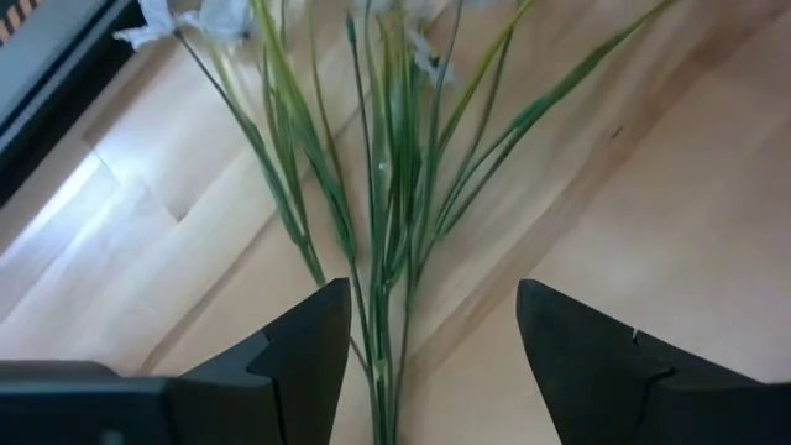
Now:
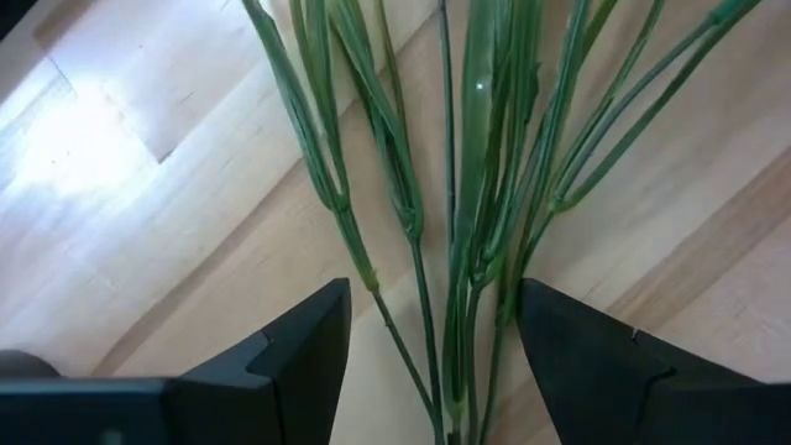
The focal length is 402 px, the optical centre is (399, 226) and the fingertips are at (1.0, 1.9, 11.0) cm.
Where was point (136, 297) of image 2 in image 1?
[167, 314]
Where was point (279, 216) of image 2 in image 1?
[261, 253]
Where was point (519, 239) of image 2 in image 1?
[415, 256]
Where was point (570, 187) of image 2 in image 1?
[442, 224]
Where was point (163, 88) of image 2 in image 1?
[178, 170]
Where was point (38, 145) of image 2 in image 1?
[91, 213]
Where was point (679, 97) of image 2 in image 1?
[502, 167]
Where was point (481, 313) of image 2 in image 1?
[393, 304]
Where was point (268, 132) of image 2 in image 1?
[251, 197]
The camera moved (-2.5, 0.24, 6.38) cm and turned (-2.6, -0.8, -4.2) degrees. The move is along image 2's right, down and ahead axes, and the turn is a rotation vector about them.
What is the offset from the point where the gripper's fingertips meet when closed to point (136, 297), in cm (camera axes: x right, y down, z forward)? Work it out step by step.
Same point in image 1: (167, 314)
Lens distortion: small
With the camera's turn undone = (167, 314) rotated by (2.6, 0.8, 4.2) degrees = (171, 278)
Parallax in x = 171 - 136 = 35 px
Pixels from centre = 171 - 399 = -228 px
Depth = (focal length * move right - pixels from centre * move ahead) / parallax = (402 * (-2.5) - (-228) * 6.38) / 35 = (-1005 - (-1454.64)) / 35 = 449.64 / 35 = 12.8 cm
Right of the camera = (x - centre x) * depth / focal length = (136 - 399) * 12.8 / 402 = -8.4 cm
Down from the camera = (y - centre y) * depth / focal length = (297 - 226) * 12.8 / 402 = 2.3 cm
From the fingertips = (right, down, depth) - fingertips = (-8.4, 2.3, 12.8) - (1.0, 1.9, 11.0) = (-9.4, 0.4, 1.8) cm
Would the fingertips close on that exact spot? no
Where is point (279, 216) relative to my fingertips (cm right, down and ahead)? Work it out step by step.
Same point in image 1: (261, 253)
Lens distortion: small
With the camera's turn undone = (261, 253) rotated by (2.6, 0.8, 4.2) degrees = (267, 225)
Parallax in x = 267 - 279 = -12 px
Pixels from centre = 267 - 399 = -132 px
Depth = (focal length * move right - pixels from centre * move ahead) / parallax = (402 * (-2.5) - (-132) * 6.38) / (-12) = (-1005 - (-842.16)) / (-12) = -162.84 / (-12) = 13.6 cm
Right of the camera = (x - centre x) * depth / focal length = (279 - 399) * 13.6 / 402 = -4.1 cm
Down from the camera = (y - centre y) * depth / focal length = (216 - 226) * 13.6 / 402 = -0.3 cm
From the fingertips = (right, down, depth) - fingertips = (-4.1, -0.3, 13.6) - (1.0, 1.9, 11.0) = (-5.1, -2.2, 2.6) cm
Would the fingertips close on that exact spot? no
